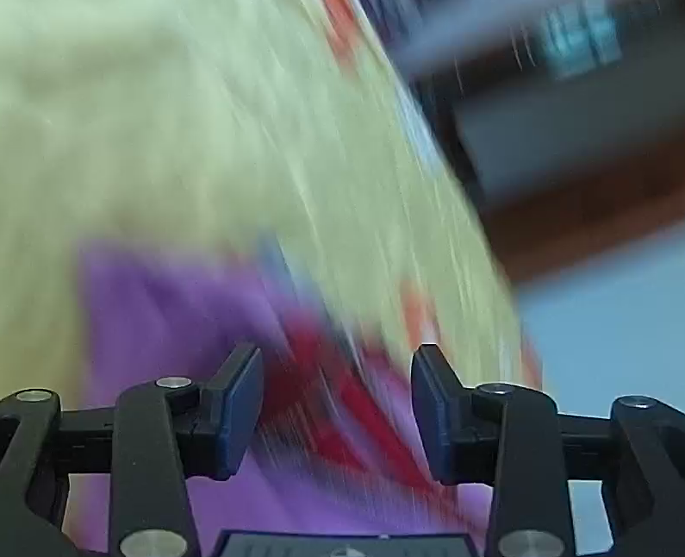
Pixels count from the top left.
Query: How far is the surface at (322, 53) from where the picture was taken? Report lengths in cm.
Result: Roughly 52.6 cm
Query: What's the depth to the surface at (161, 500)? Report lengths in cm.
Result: Roughly 7.0 cm
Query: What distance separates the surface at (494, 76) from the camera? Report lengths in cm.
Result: Roughly 392.7 cm
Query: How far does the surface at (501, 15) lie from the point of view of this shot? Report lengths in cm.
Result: Roughly 230.2 cm
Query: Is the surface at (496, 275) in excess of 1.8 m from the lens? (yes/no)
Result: No
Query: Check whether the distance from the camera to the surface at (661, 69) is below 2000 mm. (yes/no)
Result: No
